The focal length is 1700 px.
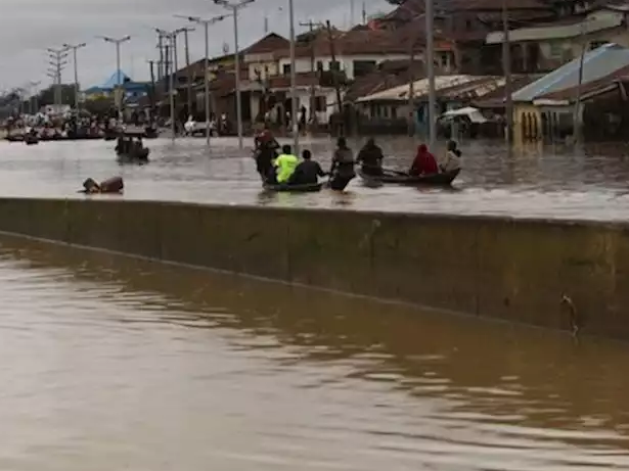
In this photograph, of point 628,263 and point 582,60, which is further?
point 582,60

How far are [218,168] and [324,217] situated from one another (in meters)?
41.2

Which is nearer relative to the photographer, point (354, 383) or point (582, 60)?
point (354, 383)

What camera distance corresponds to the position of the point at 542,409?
375 inches

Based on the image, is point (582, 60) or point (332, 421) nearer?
point (332, 421)

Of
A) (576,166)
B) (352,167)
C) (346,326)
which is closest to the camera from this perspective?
(346,326)

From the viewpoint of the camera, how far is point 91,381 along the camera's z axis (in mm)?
11423

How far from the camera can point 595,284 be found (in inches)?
460

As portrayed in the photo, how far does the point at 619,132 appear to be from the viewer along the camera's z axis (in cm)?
7259

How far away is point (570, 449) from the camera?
27.4 ft

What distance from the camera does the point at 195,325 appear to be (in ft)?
47.4

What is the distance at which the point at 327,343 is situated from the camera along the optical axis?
12.8m

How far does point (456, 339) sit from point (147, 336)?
2785 millimetres

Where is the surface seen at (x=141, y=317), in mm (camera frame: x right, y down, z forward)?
(-1535, 728, 15254)

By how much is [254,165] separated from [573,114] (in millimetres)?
21130

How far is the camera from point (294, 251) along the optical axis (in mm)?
16847

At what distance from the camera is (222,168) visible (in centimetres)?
5690

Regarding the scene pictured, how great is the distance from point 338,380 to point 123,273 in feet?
29.6

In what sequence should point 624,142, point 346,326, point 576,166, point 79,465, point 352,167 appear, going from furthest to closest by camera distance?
1. point 624,142
2. point 576,166
3. point 352,167
4. point 346,326
5. point 79,465

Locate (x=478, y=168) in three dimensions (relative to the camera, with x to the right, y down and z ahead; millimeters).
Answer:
(4684, -1935, 48476)

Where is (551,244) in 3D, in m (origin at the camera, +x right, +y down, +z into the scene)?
(1.69, 0.07, 12.05)

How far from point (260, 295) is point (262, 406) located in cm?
625

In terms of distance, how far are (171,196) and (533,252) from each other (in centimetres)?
2469
